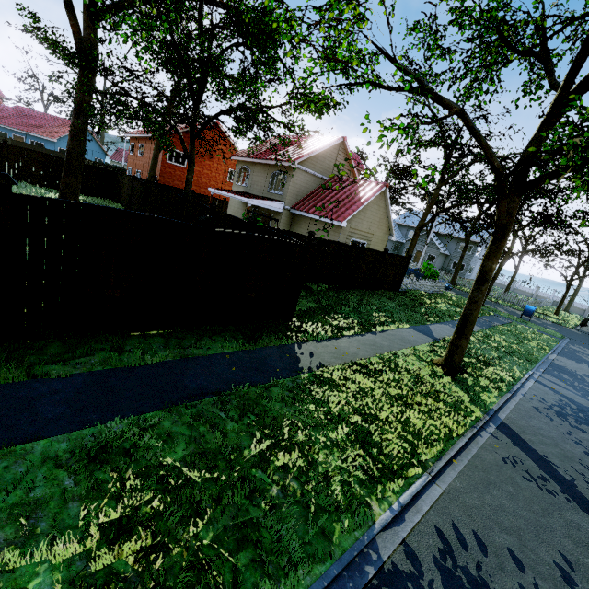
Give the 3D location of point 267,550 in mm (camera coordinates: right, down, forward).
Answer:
(-283, 2667, 3064)

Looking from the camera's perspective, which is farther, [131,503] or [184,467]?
[184,467]

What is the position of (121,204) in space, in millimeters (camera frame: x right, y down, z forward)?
(-13303, -6917, 22703)

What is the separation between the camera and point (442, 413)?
650cm

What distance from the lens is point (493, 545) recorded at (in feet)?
12.6

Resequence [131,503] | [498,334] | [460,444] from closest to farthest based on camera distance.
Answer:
[131,503]
[460,444]
[498,334]

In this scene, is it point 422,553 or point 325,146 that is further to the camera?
point 325,146

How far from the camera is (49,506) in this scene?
9.36ft

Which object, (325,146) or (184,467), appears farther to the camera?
(325,146)

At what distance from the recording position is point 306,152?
2155cm

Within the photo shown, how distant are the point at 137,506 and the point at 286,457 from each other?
1.87m

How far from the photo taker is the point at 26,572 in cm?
239

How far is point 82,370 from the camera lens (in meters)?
4.70

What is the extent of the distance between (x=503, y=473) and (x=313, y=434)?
3.59 m

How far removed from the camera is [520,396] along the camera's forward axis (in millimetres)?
8898

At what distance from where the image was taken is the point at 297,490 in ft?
12.4

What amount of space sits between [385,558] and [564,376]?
43.4 ft

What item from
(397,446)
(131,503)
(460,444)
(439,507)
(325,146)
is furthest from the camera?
(325,146)

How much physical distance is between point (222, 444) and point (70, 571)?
187 cm

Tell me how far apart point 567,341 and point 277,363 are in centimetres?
2332

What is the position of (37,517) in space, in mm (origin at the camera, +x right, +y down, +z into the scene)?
(-2392, 2075, 2738)

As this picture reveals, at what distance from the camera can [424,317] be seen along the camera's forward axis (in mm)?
14141

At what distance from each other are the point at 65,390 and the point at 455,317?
17.7m
